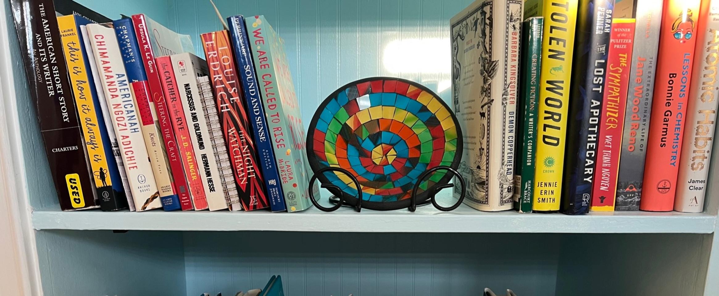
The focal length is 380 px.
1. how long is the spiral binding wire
Probably 15.9cm.
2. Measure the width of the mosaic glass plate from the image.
About 18.8cm.
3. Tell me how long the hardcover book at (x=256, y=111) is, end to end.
That's around 22.4cm.
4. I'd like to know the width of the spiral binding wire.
1.4cm wide.
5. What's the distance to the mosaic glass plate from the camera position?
I'd estimate 47.1cm.
